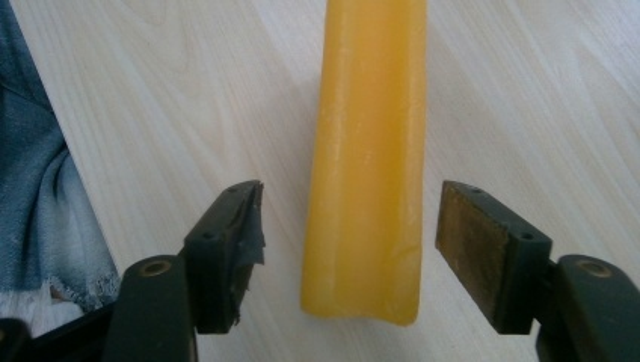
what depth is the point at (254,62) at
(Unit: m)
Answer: 0.166 m
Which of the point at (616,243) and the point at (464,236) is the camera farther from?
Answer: the point at (616,243)
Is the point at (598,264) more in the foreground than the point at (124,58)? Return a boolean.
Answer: true
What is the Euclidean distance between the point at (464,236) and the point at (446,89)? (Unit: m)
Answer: 0.103 m
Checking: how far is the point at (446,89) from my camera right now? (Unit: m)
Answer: 0.168 m
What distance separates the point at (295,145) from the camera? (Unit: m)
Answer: 0.158 m
